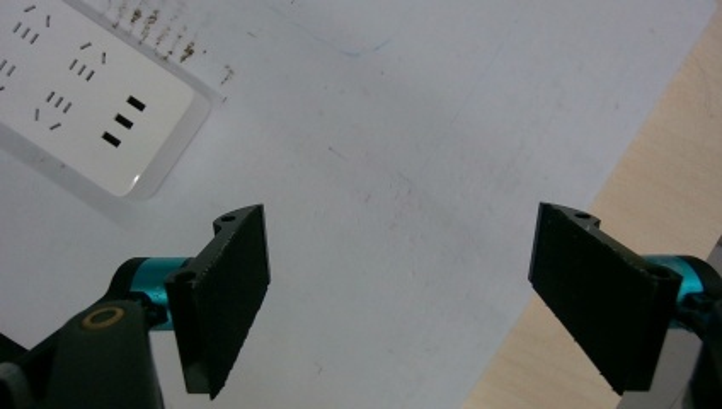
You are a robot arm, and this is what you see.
camera depth of the spot at pixel 70,184	10.3 inches
camera-to-spot at pixel 329,126 distance	10.6 inches
real distance the spot at pixel 97,38 to the spot at pixel 436,259	10.6 inches
